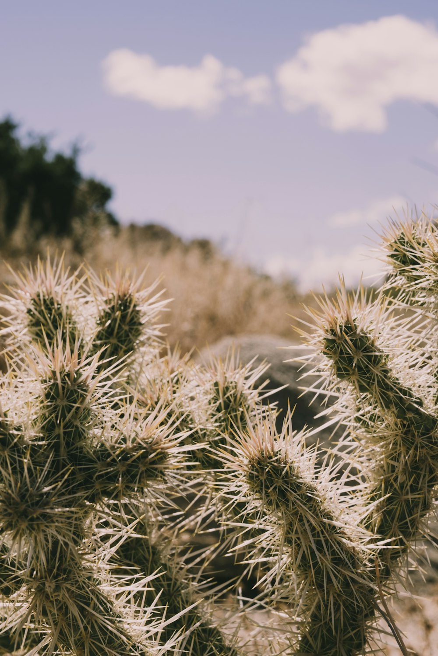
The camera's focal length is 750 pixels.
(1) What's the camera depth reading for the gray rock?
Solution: Somewhere near 257 cm.
